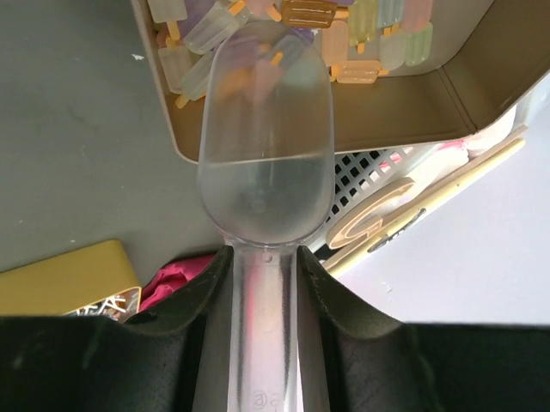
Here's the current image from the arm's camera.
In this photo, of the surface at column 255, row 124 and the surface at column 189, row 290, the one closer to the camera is the surface at column 189, row 290.
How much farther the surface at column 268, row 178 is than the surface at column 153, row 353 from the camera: 3.7 inches.
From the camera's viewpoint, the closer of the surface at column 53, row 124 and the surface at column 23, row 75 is the surface at column 23, row 75.
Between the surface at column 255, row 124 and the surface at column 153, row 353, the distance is 4.1 inches.
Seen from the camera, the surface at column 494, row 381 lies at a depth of 1.2 inches.
